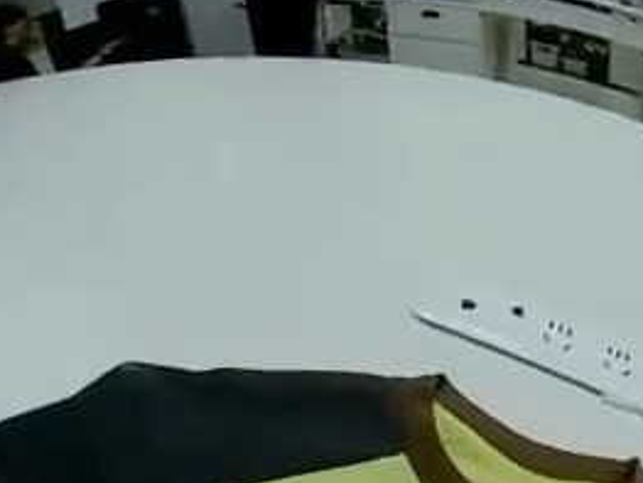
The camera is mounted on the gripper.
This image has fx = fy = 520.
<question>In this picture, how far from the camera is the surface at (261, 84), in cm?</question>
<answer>80.1 cm</answer>
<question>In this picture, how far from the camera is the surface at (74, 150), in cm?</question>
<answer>64.3 cm</answer>
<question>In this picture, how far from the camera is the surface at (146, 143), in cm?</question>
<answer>61.7 cm</answer>
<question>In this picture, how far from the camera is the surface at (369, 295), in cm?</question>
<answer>33.8 cm</answer>
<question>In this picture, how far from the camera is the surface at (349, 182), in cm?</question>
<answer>48.1 cm</answer>
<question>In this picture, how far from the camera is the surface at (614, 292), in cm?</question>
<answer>34.3 cm</answer>
